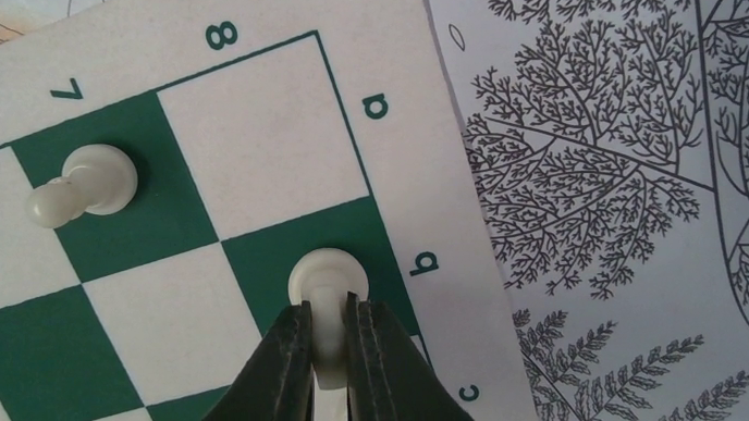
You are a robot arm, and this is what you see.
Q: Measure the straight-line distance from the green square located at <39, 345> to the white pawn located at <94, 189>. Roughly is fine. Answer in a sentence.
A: The actual distance between the green square located at <39, 345> and the white pawn located at <94, 189> is close to 54 mm.
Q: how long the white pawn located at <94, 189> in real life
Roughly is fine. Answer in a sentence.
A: The overall length of the white pawn located at <94, 189> works out to 22 mm.
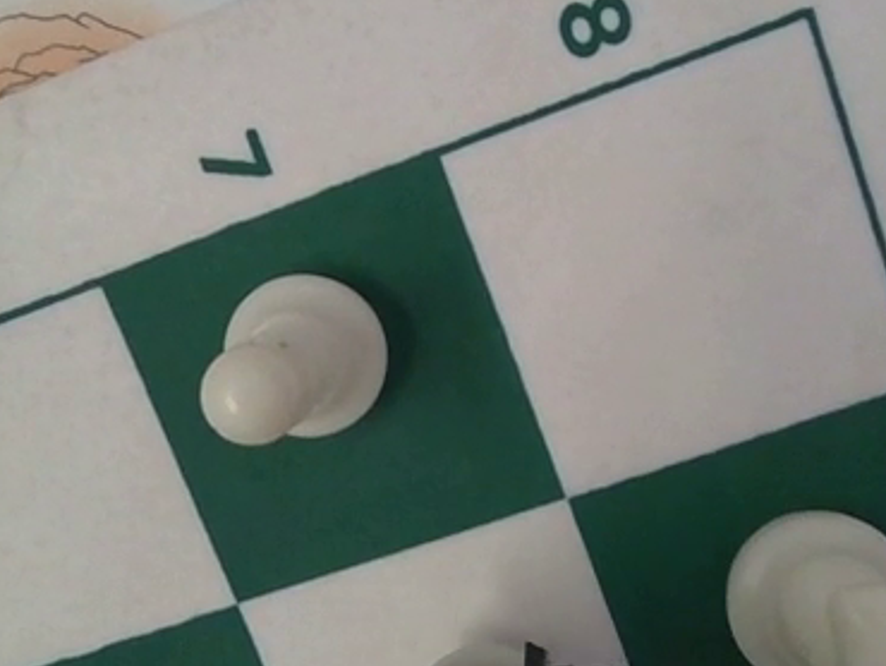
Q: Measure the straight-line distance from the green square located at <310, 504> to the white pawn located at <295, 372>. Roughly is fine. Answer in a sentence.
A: The actual distance between the green square located at <310, 504> and the white pawn located at <295, 372> is close to 25 mm.
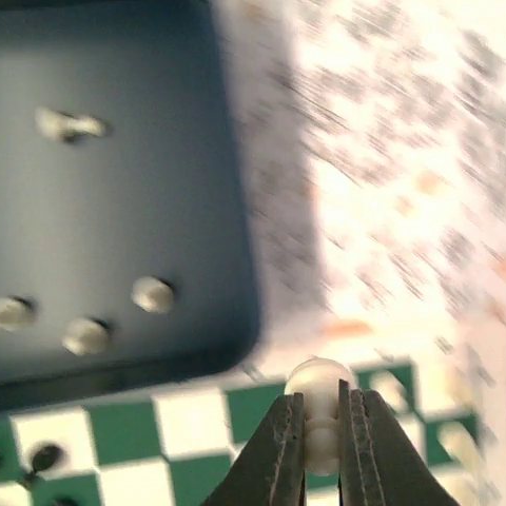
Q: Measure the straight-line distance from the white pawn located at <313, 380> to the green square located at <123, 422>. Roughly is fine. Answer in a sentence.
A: The actual distance between the white pawn located at <313, 380> and the green square located at <123, 422> is close to 194 mm.
